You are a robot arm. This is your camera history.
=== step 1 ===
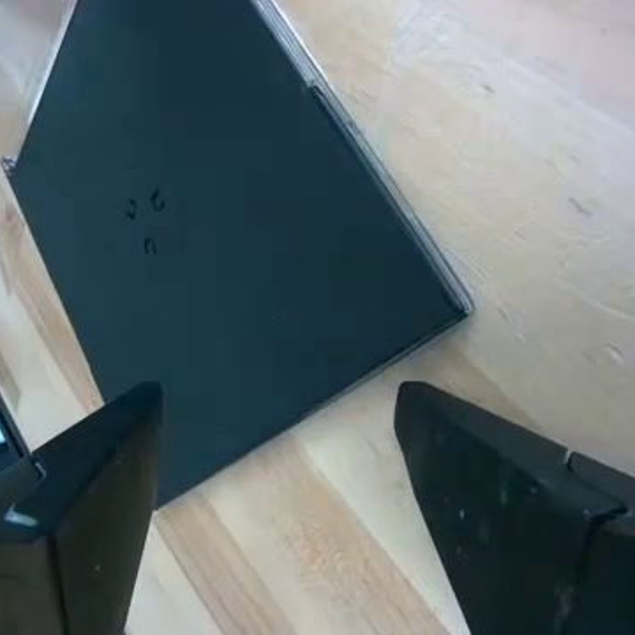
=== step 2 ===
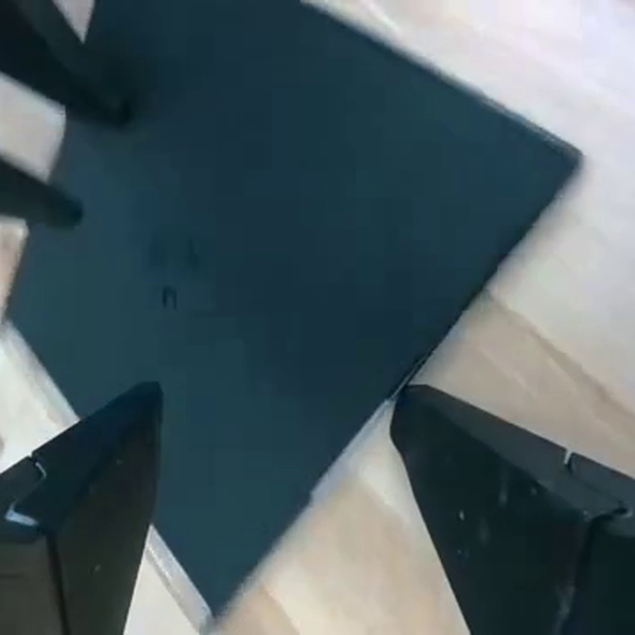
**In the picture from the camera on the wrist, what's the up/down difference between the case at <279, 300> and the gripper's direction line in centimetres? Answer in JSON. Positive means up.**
{"up_cm": 1.8}

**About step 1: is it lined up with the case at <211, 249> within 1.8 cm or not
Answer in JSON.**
{"value": false}

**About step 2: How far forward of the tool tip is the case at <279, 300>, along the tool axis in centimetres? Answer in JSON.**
{"value_cm": 1.5}

